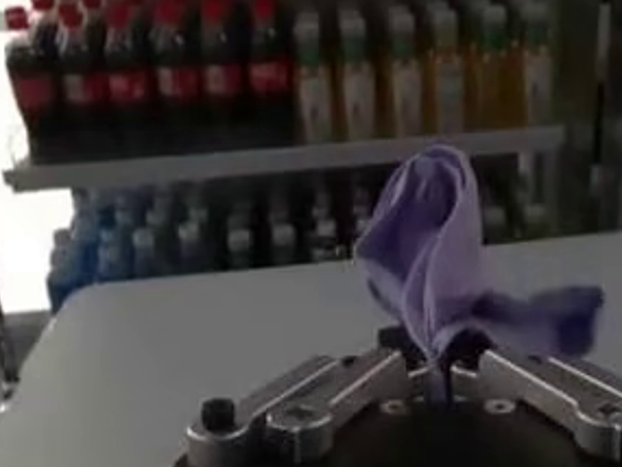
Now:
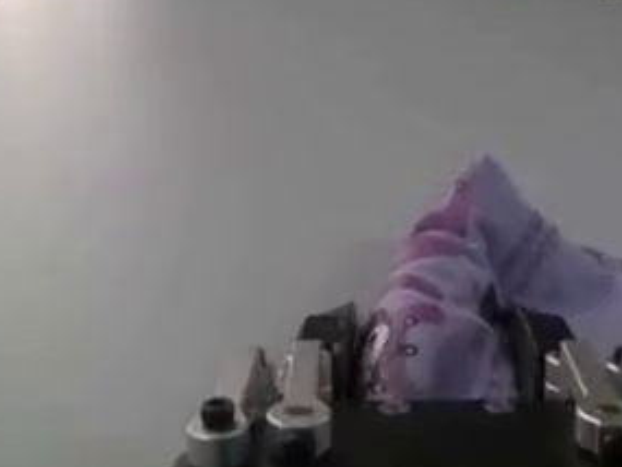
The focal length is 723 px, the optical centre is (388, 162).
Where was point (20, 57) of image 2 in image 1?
out of view
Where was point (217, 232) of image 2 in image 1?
out of view
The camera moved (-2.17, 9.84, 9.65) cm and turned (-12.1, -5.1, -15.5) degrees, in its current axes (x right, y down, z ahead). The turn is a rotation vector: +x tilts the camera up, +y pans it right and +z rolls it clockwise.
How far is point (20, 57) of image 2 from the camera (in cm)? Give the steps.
Same point in image 1: out of view, so can't triangulate
Depth by eye ~ 35.2 cm
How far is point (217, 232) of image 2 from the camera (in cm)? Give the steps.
Same point in image 1: out of view, so can't triangulate
Depth by eye ~ 27.2 cm
